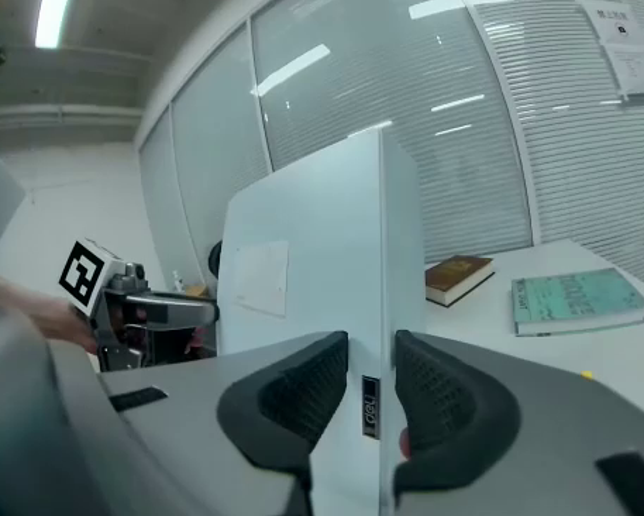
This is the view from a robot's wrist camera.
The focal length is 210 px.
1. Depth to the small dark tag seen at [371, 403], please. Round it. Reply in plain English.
The small dark tag seen at [371, 403] is at a depth of 11 cm.
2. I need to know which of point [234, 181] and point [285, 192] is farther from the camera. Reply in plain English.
Looking at point [234, 181] and point [285, 192], the one further back is point [234, 181].
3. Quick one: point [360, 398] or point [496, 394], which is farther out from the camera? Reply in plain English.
Ranking point [496, 394] and point [360, 398] by depth, the farther comes out as point [360, 398].
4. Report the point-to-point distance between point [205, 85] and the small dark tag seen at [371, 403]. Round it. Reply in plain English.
A straight line from point [205, 85] to the small dark tag seen at [371, 403] would be 197 cm long.
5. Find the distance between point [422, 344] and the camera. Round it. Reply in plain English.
Along the camera's viewing axis, point [422, 344] is 9 cm out.
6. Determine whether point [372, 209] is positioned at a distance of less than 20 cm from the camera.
Yes.
